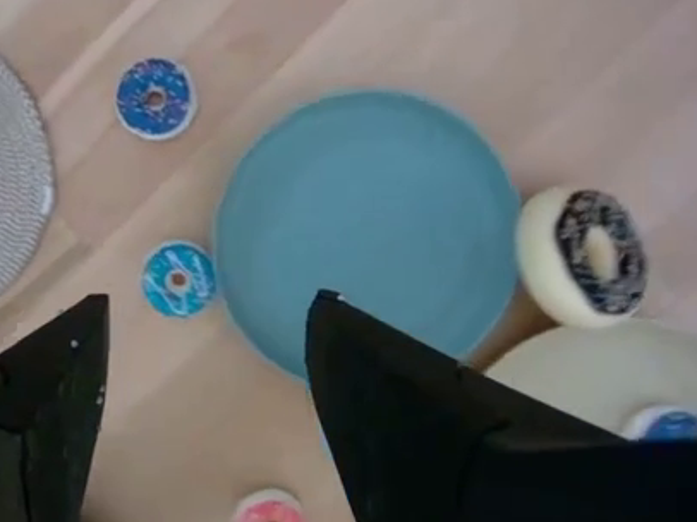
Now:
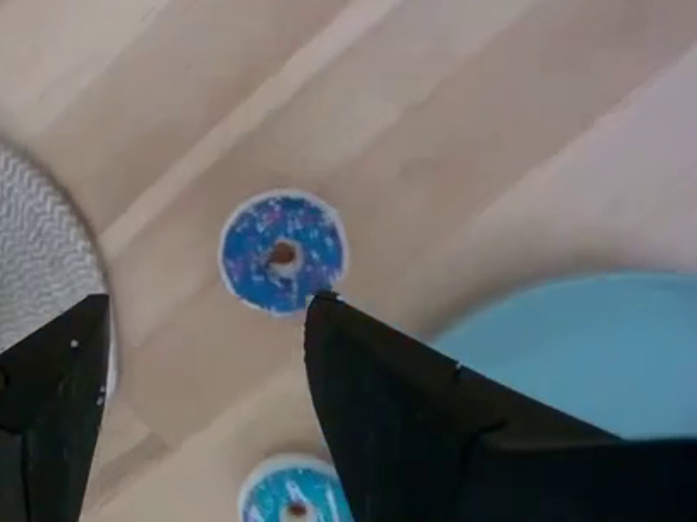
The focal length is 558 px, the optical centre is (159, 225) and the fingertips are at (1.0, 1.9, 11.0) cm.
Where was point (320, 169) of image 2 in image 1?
[174, 44]
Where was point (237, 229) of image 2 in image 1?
[124, 79]
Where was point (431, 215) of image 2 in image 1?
[246, 69]
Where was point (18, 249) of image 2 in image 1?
out of view
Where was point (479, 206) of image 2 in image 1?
[279, 62]
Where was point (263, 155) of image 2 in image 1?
[139, 40]
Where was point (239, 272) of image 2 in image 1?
[126, 107]
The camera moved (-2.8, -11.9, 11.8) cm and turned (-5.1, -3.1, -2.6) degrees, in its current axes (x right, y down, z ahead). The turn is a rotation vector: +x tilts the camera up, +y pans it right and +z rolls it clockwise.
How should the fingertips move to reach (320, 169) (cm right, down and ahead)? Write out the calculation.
In image 1: (174, 44)
Lens distortion: small
Corrected for the turn = (174, 44) rotated by (5.1, 3.1, 2.6) degrees = (215, -12)
Disparity in y = -12 - 169 = -181 px
Pixels from centre = -12 - 225 = -237 px
Depth = (focal length * move down - pixels from centre * move ahead) / disparity = (558 * (-11.9) - (-237) * 11.8) / (-181) = (-6640.2 - (-2796.6)) / (-181) = -3843.6 / (-181) = 21.2 cm
Right of the camera = (x - centre x) * depth / focal length = (320 - 159) * 21.2 / 558 = 6.1 cm
Down from the camera = (y - centre y) * depth / focal length = (169 - 225) * 21.2 / 558 = -2.1 cm
Offset = (right, down, depth) - fingertips = (6.1, -2.1, 21.2) - (1.0, 1.9, 11.0) = (5.1, -4.0, 10.2) cm
Between the fingers? no
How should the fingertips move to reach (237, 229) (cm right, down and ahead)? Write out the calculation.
In image 1: (124, 79)
Lens distortion: small
Corrected for the turn = (124, 79) rotated by (5.1, 3.1, 2.6) degrees = (162, 24)
Disparity in y = 24 - 229 = -205 px
Pixels from centre = 24 - 225 = -201 px
Depth = (focal length * move down - pixels from centre * move ahead) / disparity = (558 * (-11.9) - (-201) * 11.8) / (-205) = (-6640.2 - (-2371.8)) / (-205) = -4268.4 / (-205) = 20.8 cm
Right of the camera = (x - centre x) * depth / focal length = (237 - 159) * 20.8 / 558 = 2.9 cm
Down from the camera = (y - centre y) * depth / focal length = (229 - 225) * 20.8 / 558 = 0.1 cm
Offset = (right, down, depth) - fingertips = (2.9, 0.1, 20.8) - (1.0, 1.9, 11.0) = (1.9, -1.8, 9.8) cm
Between the fingers? no
